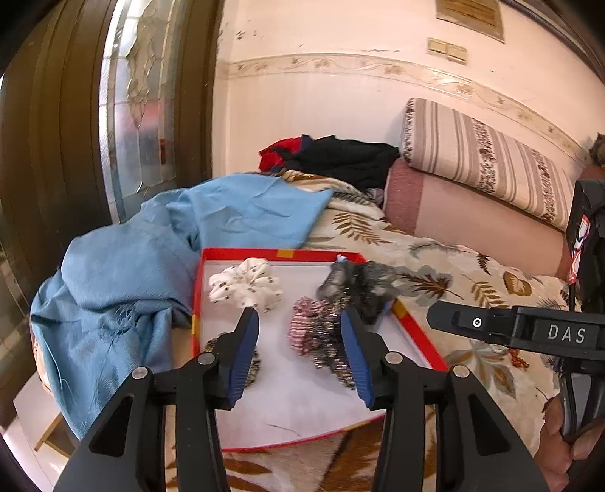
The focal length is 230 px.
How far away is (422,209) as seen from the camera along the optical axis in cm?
60.2

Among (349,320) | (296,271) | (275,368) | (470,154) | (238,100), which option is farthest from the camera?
(238,100)

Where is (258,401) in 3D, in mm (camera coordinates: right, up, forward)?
(-39, -136, 181)

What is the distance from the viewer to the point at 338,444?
0.511ft

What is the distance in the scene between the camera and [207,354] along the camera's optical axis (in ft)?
0.265

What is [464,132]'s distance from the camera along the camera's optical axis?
0.508 m

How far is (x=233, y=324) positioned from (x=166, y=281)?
3.79 inches

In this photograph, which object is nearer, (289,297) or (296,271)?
(289,297)

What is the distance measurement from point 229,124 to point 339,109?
0.583 metres

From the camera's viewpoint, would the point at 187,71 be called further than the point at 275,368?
Yes

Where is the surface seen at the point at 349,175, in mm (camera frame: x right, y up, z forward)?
(159, 253, 715)

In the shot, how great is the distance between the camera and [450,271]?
0.439m

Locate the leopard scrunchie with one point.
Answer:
[252, 365]

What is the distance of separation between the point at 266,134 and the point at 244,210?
0.639 meters

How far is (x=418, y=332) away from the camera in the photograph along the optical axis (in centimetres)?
26.5

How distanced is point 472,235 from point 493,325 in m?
0.629

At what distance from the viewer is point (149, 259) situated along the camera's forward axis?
0.268 metres

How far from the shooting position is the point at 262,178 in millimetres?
664
